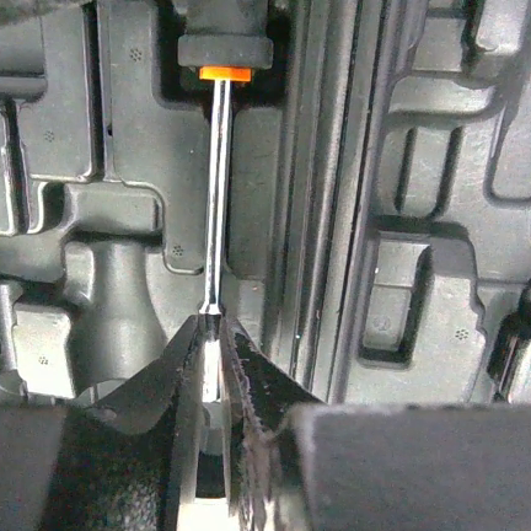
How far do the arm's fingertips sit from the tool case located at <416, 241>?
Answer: 6.5 cm
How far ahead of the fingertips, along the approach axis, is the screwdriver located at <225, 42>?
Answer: 4.1 cm
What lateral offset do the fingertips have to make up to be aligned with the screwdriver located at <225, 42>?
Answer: Right: 0.3 cm
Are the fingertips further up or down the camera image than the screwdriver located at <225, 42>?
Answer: Down
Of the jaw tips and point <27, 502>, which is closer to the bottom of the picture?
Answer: Point <27, 502>
